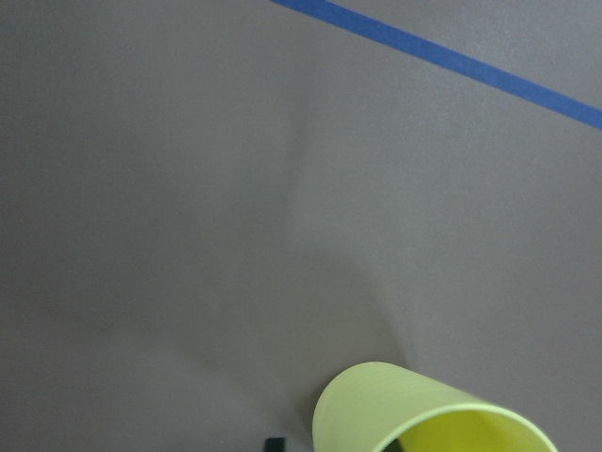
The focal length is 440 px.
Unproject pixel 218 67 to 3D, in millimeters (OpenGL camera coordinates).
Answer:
(-37, 72, -195)

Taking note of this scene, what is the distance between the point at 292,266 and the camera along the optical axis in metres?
0.20

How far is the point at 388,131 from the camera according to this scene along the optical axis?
209mm

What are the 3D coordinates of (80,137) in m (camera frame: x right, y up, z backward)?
(-0.094, 0.038, -0.185)

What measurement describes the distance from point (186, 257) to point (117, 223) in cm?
3.2

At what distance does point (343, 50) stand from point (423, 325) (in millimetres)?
136

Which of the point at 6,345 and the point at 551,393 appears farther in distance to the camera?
the point at 551,393

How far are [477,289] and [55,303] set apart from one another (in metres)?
0.19

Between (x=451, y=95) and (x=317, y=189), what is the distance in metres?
0.08

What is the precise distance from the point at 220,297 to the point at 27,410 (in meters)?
0.09

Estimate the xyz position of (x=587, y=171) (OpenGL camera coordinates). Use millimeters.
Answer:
(149, 30, -228)

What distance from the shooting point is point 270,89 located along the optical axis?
199 millimetres

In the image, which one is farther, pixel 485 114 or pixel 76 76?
pixel 485 114

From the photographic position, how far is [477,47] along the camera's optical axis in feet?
0.71

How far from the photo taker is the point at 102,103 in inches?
7.37

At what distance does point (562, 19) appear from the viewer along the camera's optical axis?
22.7 centimetres

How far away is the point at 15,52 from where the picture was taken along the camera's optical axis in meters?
0.18

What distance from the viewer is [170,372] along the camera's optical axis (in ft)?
0.62

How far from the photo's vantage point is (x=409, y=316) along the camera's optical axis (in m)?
0.21

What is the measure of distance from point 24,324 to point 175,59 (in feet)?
0.42

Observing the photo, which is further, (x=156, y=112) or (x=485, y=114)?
(x=485, y=114)
